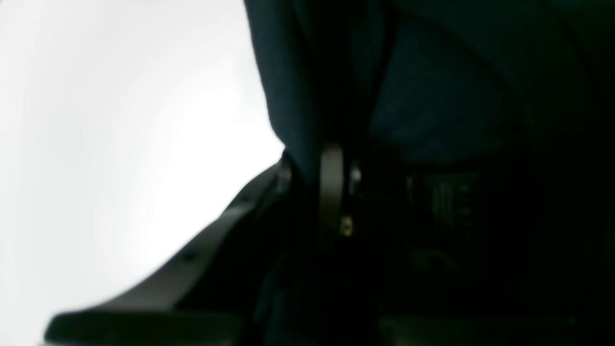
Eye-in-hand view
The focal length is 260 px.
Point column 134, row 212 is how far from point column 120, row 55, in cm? 8 centimeters.
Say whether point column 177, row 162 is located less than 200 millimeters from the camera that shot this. Yes.
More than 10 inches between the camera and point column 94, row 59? No.
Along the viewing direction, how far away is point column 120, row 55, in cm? 13 centimeters.
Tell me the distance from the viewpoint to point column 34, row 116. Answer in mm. 149 millimeters.
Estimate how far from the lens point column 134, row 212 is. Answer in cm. 13 centimeters.
